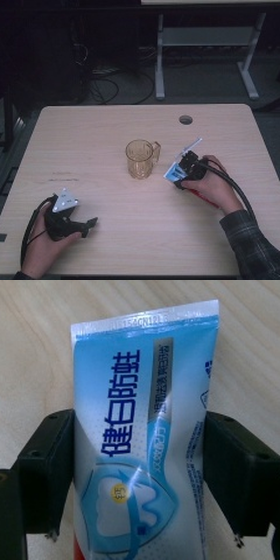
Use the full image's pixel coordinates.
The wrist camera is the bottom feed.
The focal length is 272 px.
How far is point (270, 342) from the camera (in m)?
0.121
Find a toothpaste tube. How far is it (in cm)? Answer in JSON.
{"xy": [143, 442], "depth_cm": 8.0}
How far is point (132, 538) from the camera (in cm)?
7.6
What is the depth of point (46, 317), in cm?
12.1
